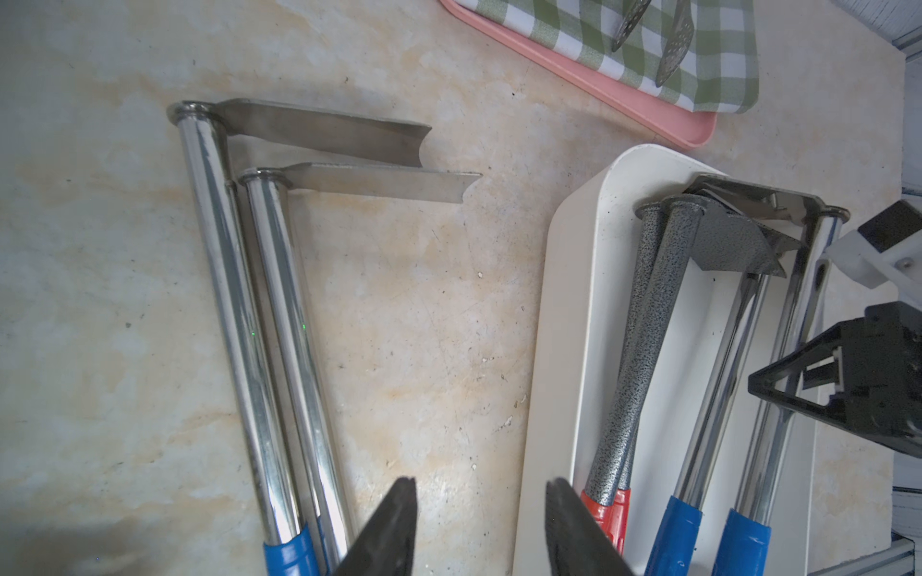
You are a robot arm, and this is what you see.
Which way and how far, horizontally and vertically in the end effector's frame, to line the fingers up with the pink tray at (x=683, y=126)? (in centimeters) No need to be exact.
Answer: 22 to the right, then 9 up
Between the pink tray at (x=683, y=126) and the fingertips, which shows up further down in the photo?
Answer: the fingertips
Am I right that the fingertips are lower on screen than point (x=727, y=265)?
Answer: yes
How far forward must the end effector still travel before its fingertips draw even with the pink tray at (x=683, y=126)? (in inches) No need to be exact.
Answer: 12
